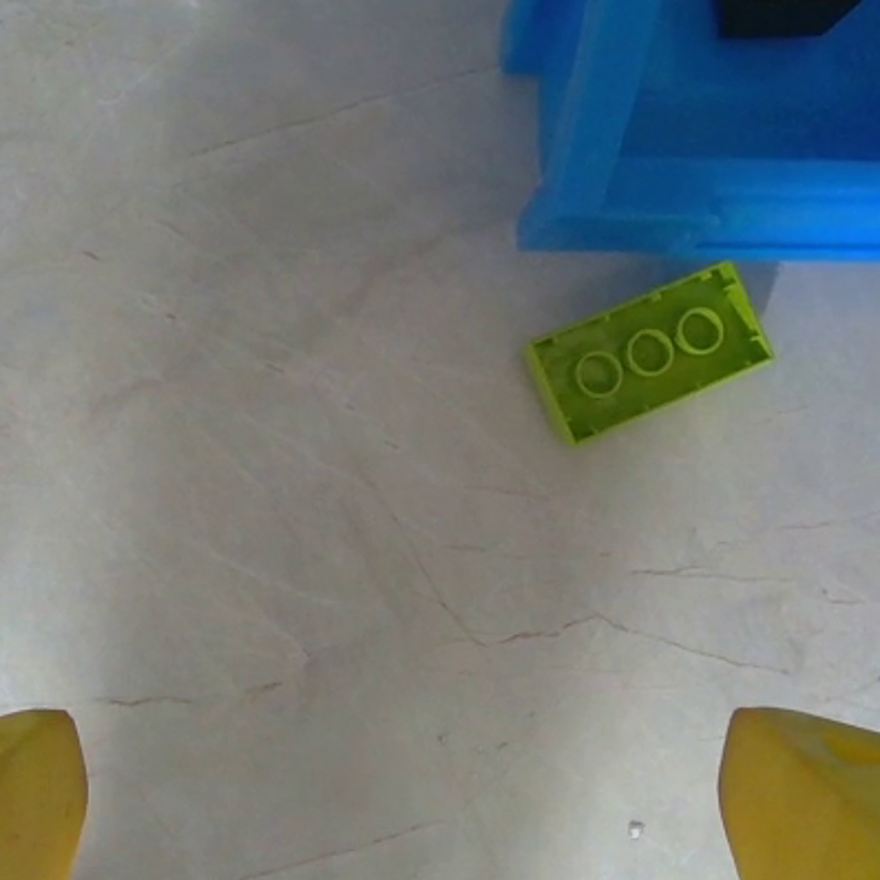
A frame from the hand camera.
<question>side-to-side offset of the lime green lego from fingertips
Roughly is fine.</question>
<answer>Right: 79 mm</answer>
<question>How far off is the lime green lego from whoever took this picture? Roughly is fine.</question>
<answer>242 mm</answer>
